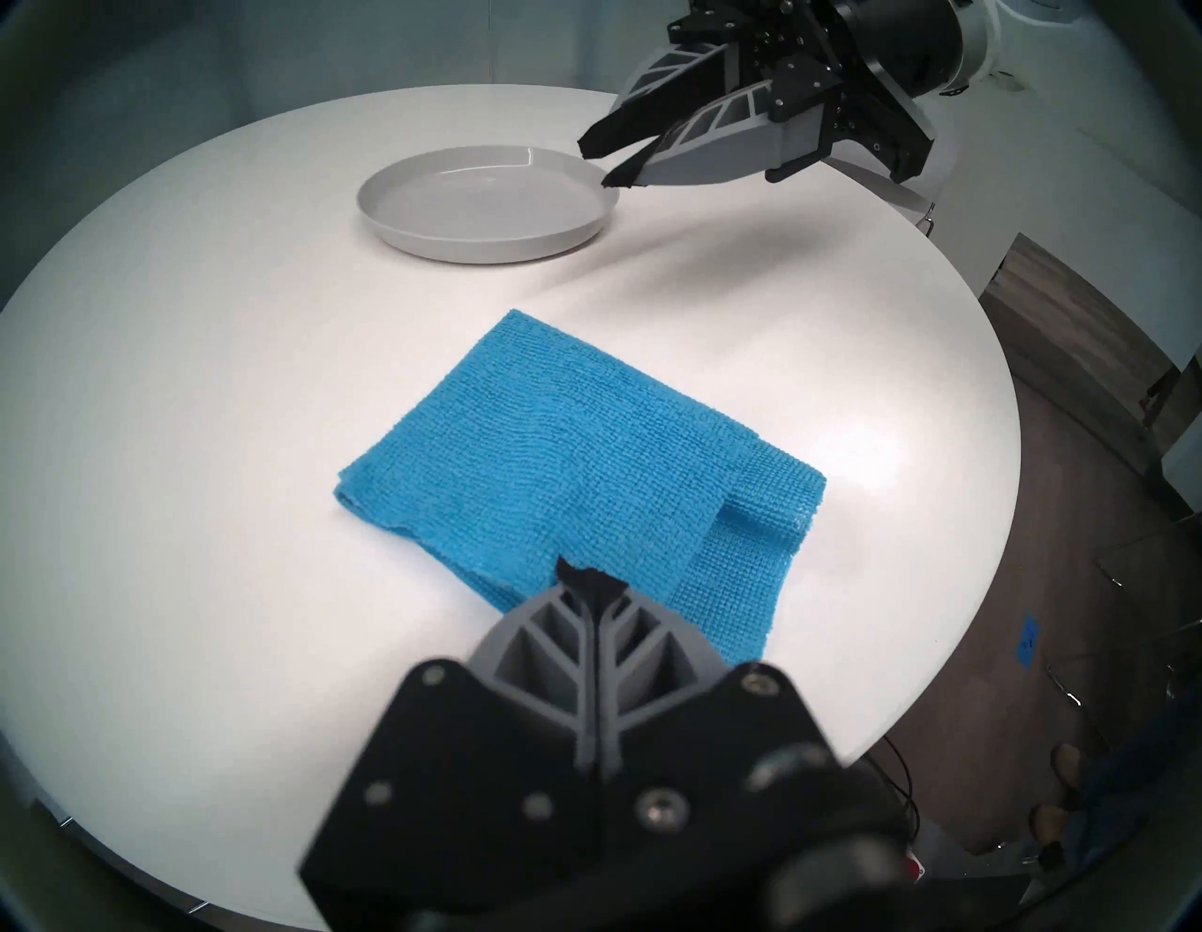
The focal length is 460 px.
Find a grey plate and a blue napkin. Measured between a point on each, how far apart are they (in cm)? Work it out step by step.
Grey plate: at (481, 205), depth ~ 32.6 cm
Blue napkin: at (544, 451), depth ~ 16.4 cm
Gap in the image plane ~ 20.0 cm
Depth gap = 32.6 - 16.4 = 16.2 cm
Distance = sqrt(gap in the image plane**2 + depth gap**2) = sqrt(20.0**2 + 16.2**2) = 25.7 cm
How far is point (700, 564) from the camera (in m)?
0.151
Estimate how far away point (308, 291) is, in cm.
24.6
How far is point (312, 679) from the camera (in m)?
0.126
